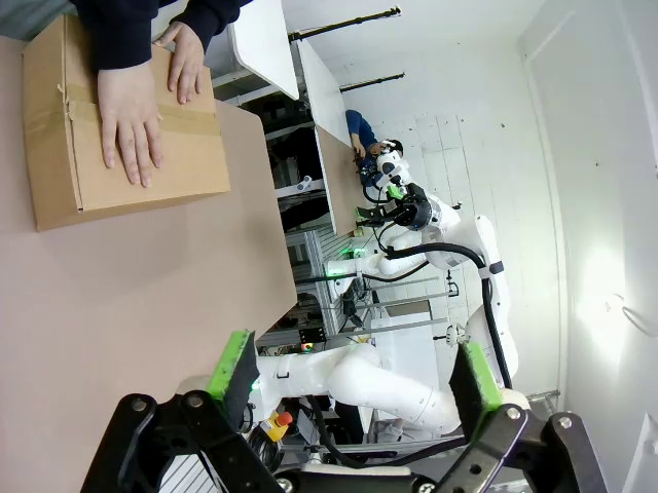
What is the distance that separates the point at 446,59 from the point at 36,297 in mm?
3586

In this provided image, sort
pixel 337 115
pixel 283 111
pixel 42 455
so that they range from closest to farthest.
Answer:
pixel 42 455 < pixel 337 115 < pixel 283 111

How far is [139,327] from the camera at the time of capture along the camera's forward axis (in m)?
0.518

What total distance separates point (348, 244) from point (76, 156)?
7.056 ft

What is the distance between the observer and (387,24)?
2610 millimetres

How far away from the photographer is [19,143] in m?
0.335

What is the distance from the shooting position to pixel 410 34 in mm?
2782

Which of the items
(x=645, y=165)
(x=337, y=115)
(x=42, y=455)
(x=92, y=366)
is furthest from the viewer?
(x=337, y=115)

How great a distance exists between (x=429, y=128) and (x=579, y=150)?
4.547 feet

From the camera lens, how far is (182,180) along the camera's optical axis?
1.718 ft

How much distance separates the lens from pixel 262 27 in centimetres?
124.3

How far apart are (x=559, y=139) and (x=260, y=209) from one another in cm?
282.4

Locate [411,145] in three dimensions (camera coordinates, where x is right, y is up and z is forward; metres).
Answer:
(0.762, 0.989, 3.313)

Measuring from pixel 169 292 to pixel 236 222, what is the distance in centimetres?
30.9

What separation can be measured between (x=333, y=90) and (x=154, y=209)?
7.029ft

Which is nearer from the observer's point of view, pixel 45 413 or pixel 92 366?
pixel 45 413

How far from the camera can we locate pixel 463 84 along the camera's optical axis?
3070 mm

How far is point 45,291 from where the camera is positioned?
363 millimetres

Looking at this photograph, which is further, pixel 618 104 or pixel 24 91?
pixel 618 104

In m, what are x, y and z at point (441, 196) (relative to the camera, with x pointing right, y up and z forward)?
(1.038, 0.513, 3.334)

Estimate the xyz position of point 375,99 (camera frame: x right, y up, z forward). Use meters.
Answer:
(0.437, 1.444, 3.312)

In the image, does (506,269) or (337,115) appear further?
(506,269)

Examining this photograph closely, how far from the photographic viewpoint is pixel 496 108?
3035 millimetres
